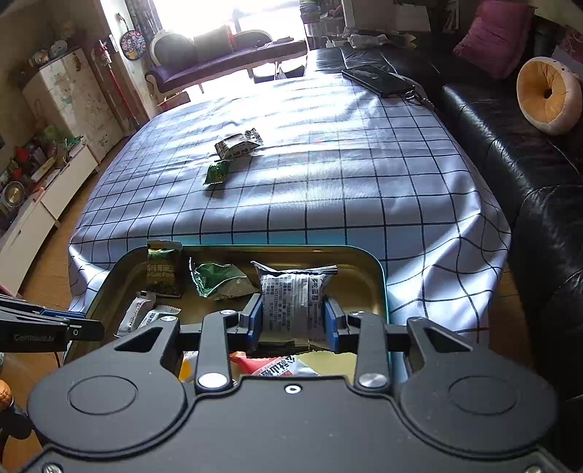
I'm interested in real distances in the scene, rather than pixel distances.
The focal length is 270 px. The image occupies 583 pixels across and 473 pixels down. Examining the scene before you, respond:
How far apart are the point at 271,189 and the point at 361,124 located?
18.1 centimetres

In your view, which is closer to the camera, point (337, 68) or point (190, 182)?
point (190, 182)

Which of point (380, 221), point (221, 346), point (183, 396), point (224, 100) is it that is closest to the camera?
point (183, 396)

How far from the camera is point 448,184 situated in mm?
276

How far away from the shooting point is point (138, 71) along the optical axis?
2.13 m

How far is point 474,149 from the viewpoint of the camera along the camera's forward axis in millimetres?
847

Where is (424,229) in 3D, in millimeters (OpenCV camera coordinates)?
(136, -8, 261)

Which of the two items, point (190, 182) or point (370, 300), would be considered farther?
point (190, 182)

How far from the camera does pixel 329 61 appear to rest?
150.8 centimetres

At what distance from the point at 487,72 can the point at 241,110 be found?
1.55m

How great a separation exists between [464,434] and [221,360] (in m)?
0.06

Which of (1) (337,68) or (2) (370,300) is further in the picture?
(1) (337,68)

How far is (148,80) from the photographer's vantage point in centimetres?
221.3

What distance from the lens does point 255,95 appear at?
521mm

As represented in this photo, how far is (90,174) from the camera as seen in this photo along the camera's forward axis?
206.9cm

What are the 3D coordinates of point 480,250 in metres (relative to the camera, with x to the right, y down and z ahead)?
(0.189, 0.014, 0.229)

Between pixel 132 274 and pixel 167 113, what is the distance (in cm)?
48.0

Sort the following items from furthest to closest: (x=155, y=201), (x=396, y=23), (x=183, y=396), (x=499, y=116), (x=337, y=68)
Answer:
1. (x=396, y=23)
2. (x=337, y=68)
3. (x=499, y=116)
4. (x=155, y=201)
5. (x=183, y=396)

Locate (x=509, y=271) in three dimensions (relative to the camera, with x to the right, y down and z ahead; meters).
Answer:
(0.759, 0.121, 0.736)

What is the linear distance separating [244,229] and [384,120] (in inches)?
10.71

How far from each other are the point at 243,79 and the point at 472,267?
3207mm

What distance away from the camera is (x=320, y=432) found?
41 millimetres

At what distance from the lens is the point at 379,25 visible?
1616 mm
